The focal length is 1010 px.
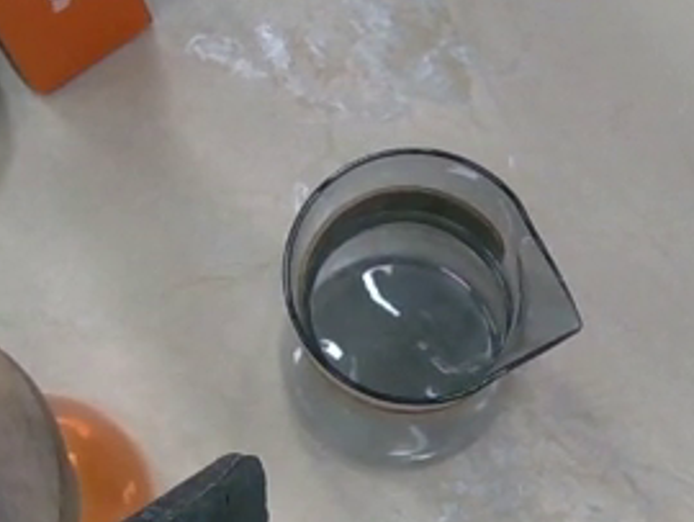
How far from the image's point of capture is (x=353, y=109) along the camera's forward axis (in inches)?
16.90

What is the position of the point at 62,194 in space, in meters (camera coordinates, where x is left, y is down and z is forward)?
(0.108, -0.025, 0.419)

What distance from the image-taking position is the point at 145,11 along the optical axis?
0.425 meters

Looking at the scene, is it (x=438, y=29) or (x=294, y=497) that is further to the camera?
(x=438, y=29)

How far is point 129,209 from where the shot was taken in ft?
1.370

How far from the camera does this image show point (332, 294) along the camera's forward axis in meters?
0.287

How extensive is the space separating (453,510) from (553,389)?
63mm

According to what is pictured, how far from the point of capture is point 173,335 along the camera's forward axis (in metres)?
0.404

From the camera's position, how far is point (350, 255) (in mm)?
294

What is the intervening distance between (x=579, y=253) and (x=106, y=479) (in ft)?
0.669

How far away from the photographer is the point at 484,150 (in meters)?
0.425

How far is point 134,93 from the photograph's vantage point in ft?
1.412

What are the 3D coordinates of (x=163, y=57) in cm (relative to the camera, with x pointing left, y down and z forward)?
(7.2, -8.1, 43.5)

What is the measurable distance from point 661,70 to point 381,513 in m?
0.224

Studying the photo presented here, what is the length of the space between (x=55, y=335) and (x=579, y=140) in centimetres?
22.4

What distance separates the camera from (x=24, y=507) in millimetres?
236

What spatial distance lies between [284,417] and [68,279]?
0.323 ft

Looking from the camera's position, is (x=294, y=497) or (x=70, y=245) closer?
(x=294, y=497)

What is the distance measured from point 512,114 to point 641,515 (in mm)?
175

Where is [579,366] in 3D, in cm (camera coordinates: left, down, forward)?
(-9.4, 4.2, 39.9)

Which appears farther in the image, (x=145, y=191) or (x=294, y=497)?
(x=145, y=191)
